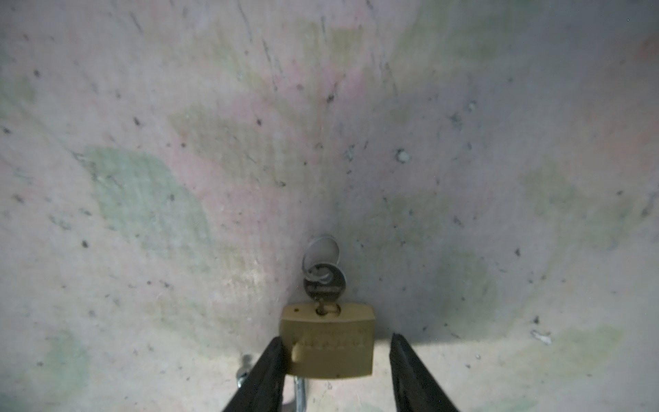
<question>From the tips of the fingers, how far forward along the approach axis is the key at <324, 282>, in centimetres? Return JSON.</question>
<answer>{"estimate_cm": 0.6}</answer>
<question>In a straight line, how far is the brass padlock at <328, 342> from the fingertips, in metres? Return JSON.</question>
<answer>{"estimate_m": 0.012}</answer>
